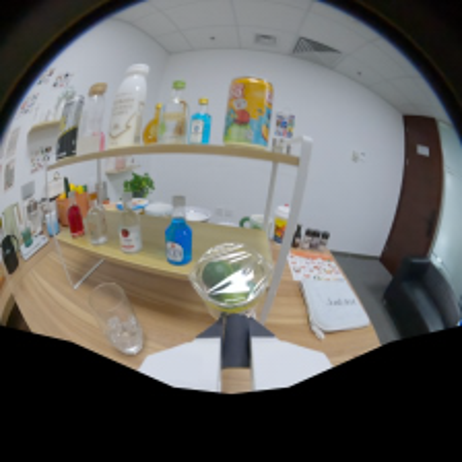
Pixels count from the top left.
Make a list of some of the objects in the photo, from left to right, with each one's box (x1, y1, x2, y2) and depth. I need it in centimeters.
two-tier wooden shelf: [47, 136, 311, 322]; 26.3 cm
clear glass bottle: [87, 192, 107, 245]; 24.9 cm
clear drinking glass: [89, 283, 142, 355]; 23.1 cm
white plastic bottle: [107, 64, 148, 148]; 16.4 cm
clear glass bottle: [120, 192, 142, 254]; 25.1 cm
green potted plant: [124, 171, 155, 198]; 135.3 cm
clear glass bottle: [159, 80, 190, 144]; 17.8 cm
blue liquid bottle: [165, 196, 192, 266]; 23.7 cm
clear glass bottle: [190, 97, 212, 144]; 26.0 cm
yellow beverage can: [223, 76, 274, 146]; 16.3 cm
clear glass bottle: [301, 229, 311, 250]; 67.2 cm

